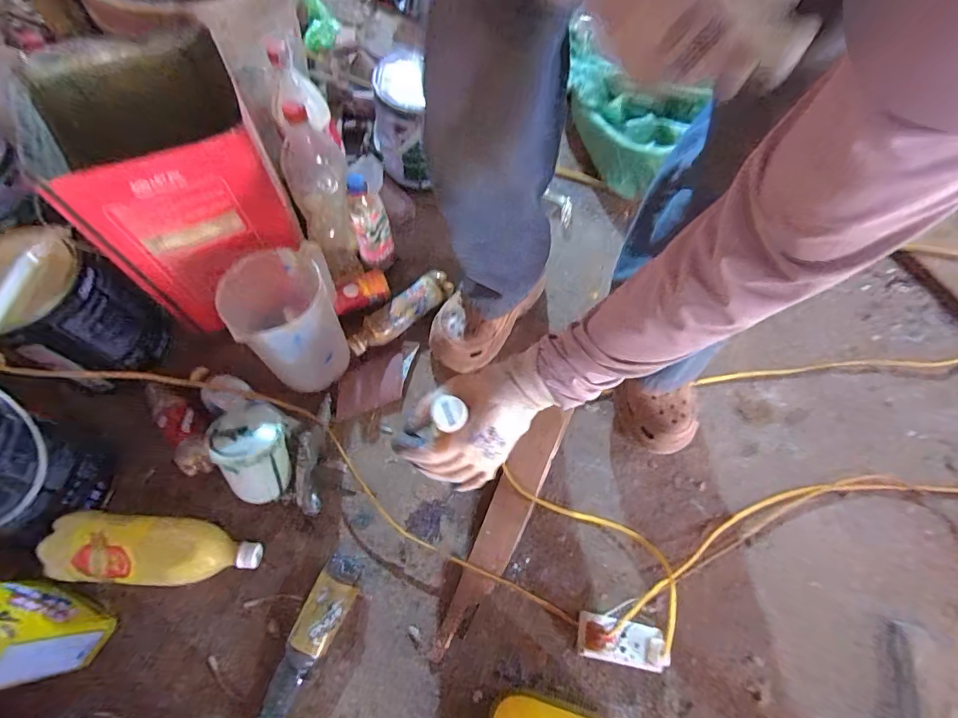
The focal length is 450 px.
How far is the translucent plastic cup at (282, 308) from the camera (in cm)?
68.6
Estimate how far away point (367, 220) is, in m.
0.747
